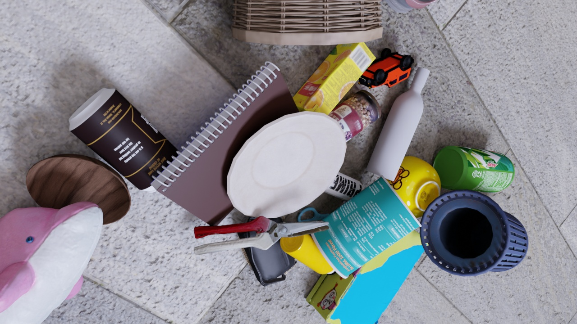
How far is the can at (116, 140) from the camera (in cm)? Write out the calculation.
Opposite edges: (69, 117), (154, 190)
True size ≈ 13.9 cm
Size in the image = √((154 − 69)² + (190 − 117)²) = 112 px
Focal length ≈ 410 px
Depth = focal length × true size ÷ size in the image = 410 × 13.9 ÷ 112 = 50.9 cm
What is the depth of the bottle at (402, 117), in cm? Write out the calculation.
Opposite edges: (424, 68), (379, 176)
True size ≈ 20.1 cm
Size in the image = √((424 − 379)² + (176 − 68)²) = 117 px
Depth = focal length × true size ÷ size in the image = 410 × 20.1 ÷ 117 = 70.4 cm
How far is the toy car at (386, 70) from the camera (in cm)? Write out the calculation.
Opposite edges: (358, 82), (413, 59)
True size ≈ 9.7 cm
Size in the image = √((413 − 358)² + (82 − 59)²) = 60 px
Depth = focal length × true size ÷ size in the image = 410 × 9.7 ÷ 60 = 66.3 cm
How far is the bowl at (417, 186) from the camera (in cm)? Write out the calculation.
Opposite edges: (401, 163), (438, 196)
True size ≈ 9.0 cm
Size in the image = √((438 − 401)² + (196 − 163)²) = 50 px
Depth = focal length × true size ÷ size in the image = 410 × 9.0 ÷ 50 = 73.8 cm
